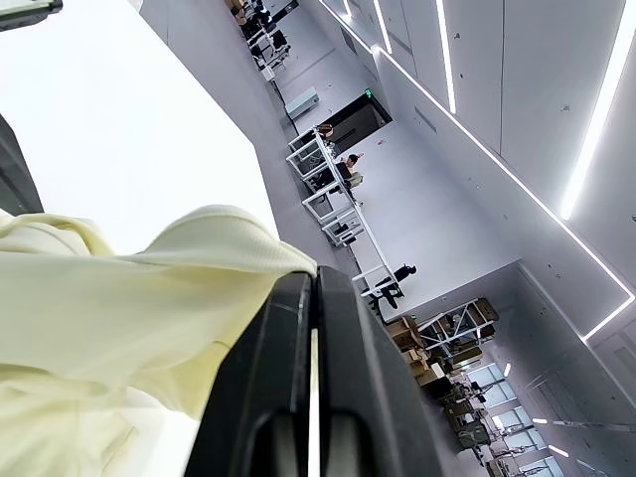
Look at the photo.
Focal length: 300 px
the spot at pixel (18, 45) z distance from camera: 11.1 in
measured distance the spot at pixel (228, 369) to the spot at pixel (34, 210): 10.2 in
direct distance the spot at pixel (72, 283)–the spot at pixel (88, 113): 12.2 in
camera-to-spot at pixel (72, 283) distance: 4.9 in
